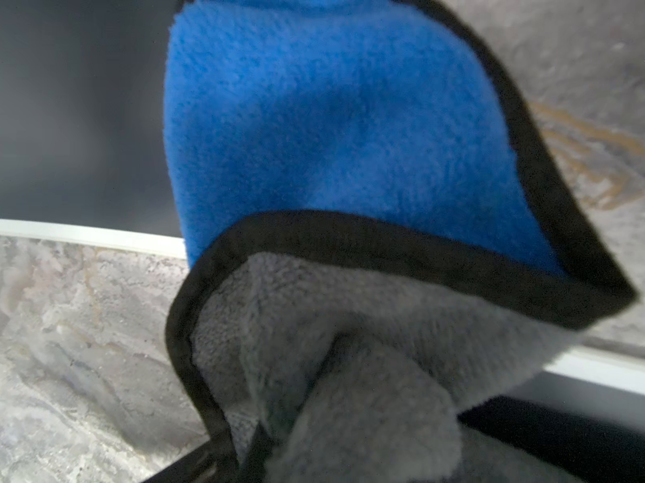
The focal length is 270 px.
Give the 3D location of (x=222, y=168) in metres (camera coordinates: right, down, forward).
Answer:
(-0.029, -0.020, 0.076)

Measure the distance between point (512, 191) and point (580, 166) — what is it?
0.048 ft

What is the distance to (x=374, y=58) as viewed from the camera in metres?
0.07

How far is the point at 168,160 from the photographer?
3.00 inches

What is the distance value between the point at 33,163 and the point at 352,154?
0.12m

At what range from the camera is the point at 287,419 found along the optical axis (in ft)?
0.24

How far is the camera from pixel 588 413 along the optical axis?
0.07 m

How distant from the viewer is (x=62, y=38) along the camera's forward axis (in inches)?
3.17

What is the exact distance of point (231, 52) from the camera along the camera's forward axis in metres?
0.07

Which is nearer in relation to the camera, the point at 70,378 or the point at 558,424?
the point at 558,424

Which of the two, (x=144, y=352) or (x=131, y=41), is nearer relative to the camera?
(x=131, y=41)

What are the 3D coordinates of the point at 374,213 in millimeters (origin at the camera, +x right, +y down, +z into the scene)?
(14, -7, 76)

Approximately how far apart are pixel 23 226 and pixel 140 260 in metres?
0.06

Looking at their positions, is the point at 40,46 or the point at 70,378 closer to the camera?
the point at 40,46

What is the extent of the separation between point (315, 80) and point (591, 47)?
0.06 meters

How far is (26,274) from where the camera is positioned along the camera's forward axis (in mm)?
116

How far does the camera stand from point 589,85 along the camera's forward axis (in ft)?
0.21

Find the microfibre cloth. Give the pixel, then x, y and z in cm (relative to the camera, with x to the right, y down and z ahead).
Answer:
[323,125], at (0.0, -2.9, 7.3)
